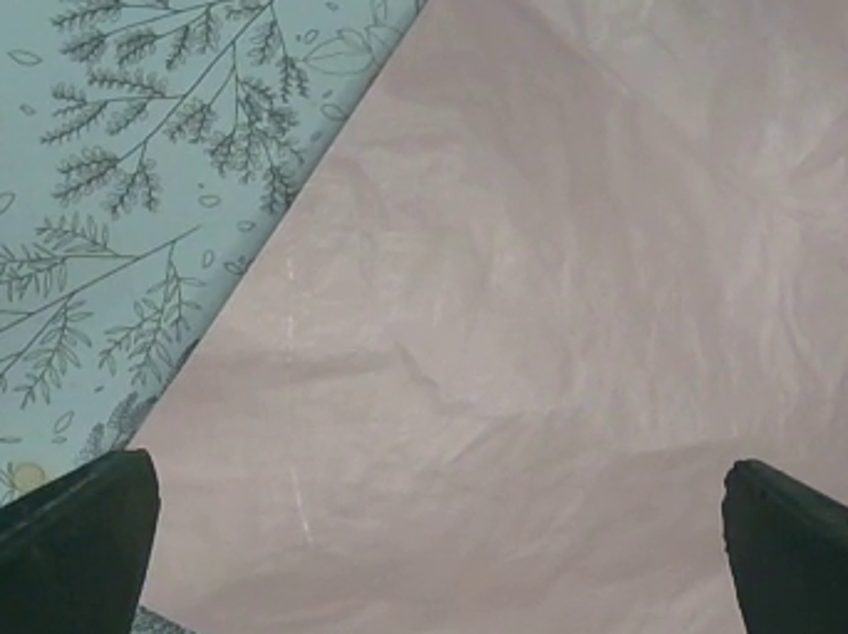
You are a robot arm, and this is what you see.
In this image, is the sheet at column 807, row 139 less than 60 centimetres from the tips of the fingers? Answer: Yes
